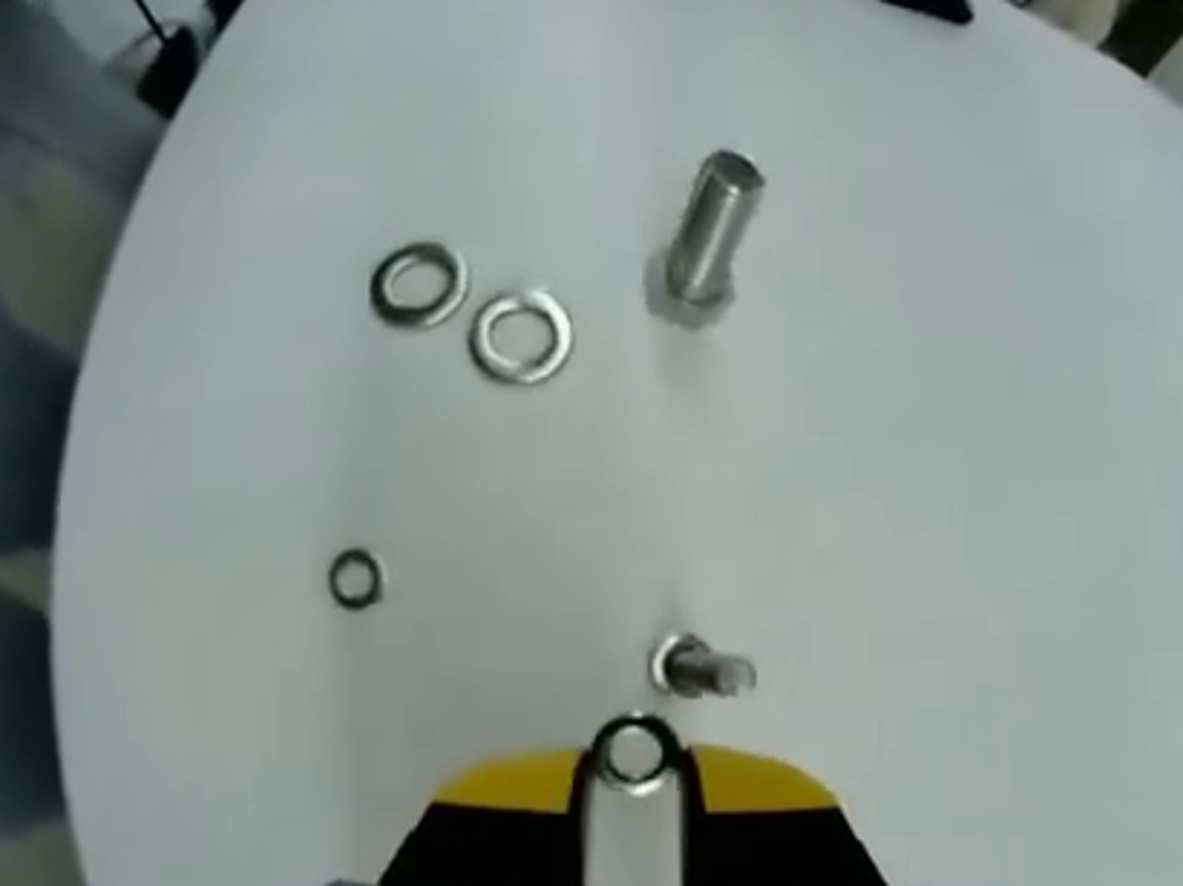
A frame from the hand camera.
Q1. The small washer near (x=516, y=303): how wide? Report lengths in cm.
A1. approximately 3.4 centimetres

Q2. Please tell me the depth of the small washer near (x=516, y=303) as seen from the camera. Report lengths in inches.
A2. approximately 8.0 inches

